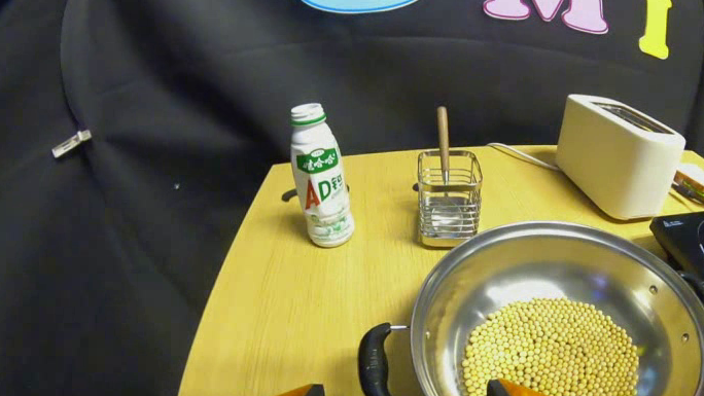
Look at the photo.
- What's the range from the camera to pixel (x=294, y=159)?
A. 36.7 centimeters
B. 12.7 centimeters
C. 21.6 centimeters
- A
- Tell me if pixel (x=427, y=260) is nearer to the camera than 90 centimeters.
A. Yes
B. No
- A
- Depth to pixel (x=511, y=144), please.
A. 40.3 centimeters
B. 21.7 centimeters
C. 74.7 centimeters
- C
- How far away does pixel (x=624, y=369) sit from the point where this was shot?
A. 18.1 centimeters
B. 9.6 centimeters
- A
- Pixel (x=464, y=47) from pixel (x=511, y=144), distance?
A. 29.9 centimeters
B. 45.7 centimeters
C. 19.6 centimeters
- A
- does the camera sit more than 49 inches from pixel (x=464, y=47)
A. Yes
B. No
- B
